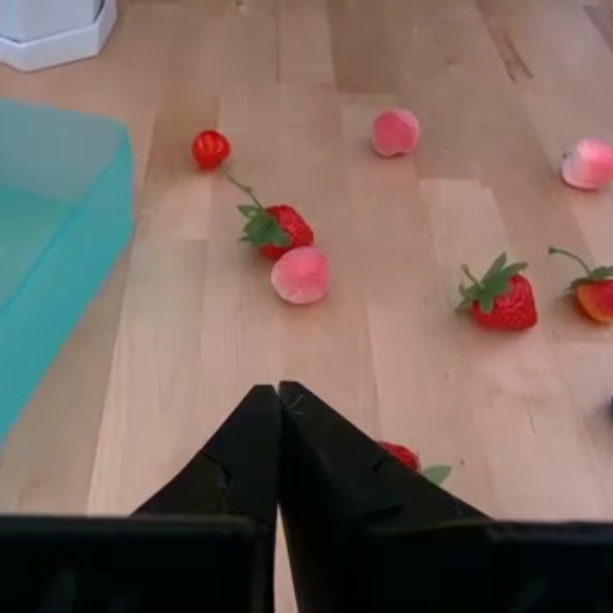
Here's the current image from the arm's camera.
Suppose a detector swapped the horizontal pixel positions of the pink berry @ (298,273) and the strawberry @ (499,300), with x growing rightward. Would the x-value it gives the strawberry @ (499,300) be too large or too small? too small
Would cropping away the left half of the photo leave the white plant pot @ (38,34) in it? no
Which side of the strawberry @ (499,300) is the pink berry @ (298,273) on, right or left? left
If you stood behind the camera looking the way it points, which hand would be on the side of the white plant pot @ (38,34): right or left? left
